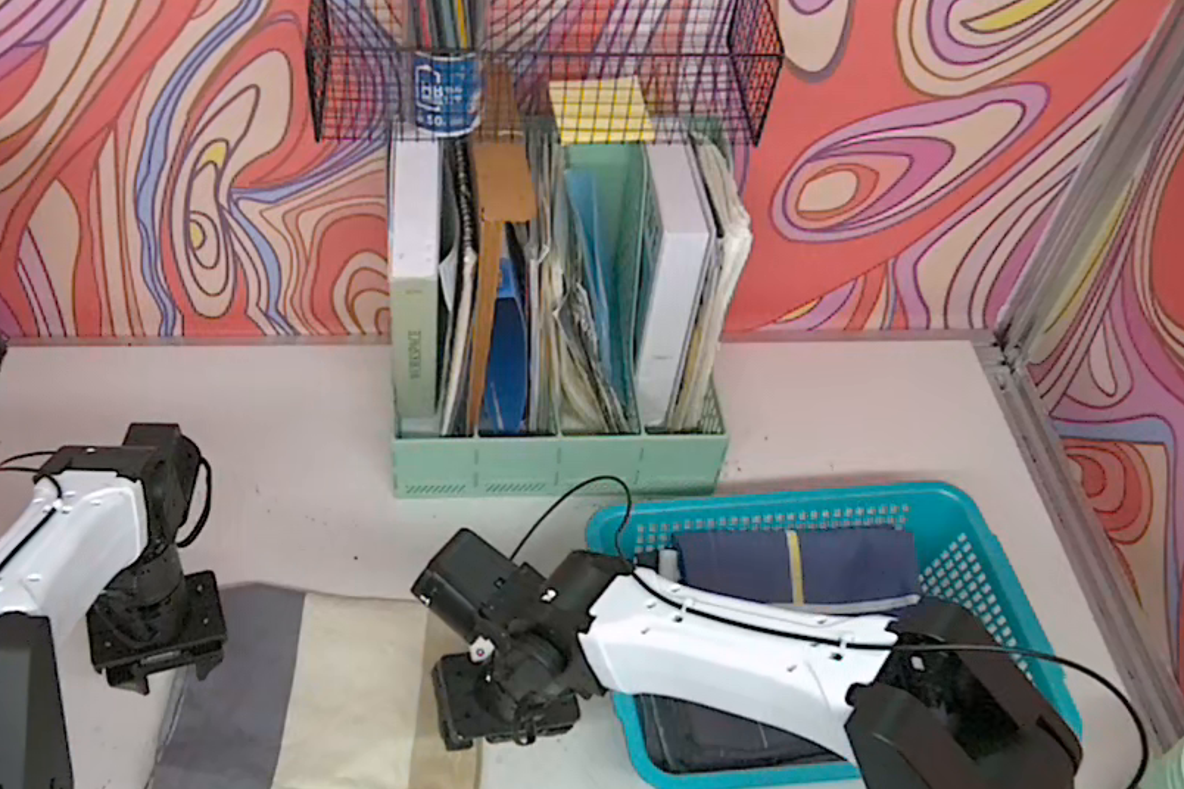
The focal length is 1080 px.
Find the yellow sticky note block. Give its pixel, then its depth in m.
(585, 109), 0.931 m
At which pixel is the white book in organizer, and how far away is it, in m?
(686, 225), 0.953 m
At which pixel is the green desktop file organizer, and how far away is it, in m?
(558, 317), 0.948 m
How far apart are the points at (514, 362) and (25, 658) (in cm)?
62.5
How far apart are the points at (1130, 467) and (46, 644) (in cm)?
103.4
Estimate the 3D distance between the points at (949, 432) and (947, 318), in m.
0.175
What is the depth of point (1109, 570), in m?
1.088
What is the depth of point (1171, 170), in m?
1.017
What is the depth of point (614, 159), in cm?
108.5
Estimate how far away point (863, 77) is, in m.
1.027
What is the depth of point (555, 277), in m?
0.952
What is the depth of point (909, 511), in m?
0.979
